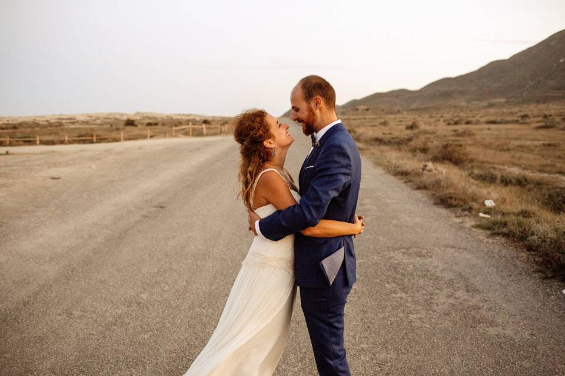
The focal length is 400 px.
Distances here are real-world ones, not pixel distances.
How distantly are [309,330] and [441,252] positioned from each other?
3992 mm

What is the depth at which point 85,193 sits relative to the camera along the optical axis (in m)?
9.55

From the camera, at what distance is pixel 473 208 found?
789cm

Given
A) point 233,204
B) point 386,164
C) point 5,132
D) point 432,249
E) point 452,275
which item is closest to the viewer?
point 452,275

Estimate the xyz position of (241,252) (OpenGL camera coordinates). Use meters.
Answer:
(-0.58, -0.91, -5.61)

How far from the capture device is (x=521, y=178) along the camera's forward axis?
12.0m

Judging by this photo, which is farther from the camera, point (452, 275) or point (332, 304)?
point (452, 275)

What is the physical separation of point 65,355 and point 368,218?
5.43 m

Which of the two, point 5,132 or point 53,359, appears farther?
point 5,132

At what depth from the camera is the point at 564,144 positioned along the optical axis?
20297 mm

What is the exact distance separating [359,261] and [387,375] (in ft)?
7.93

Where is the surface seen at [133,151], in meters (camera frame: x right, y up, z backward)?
(-7.54, 1.87, -20.22)

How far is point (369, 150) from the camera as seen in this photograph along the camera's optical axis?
65.8 ft

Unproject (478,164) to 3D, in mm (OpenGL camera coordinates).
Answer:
(7811, 951, -15914)

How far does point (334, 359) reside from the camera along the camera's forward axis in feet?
7.00

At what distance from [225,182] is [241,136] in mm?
9135

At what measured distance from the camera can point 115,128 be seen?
175 feet

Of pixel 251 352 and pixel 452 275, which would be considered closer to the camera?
pixel 251 352

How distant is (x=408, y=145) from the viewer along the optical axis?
2181cm

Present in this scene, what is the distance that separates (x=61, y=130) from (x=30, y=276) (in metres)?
52.0

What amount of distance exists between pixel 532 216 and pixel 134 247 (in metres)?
6.71

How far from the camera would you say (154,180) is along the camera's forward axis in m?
11.4

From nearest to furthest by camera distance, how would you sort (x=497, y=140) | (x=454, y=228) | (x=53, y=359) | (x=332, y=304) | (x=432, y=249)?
(x=332, y=304), (x=53, y=359), (x=432, y=249), (x=454, y=228), (x=497, y=140)
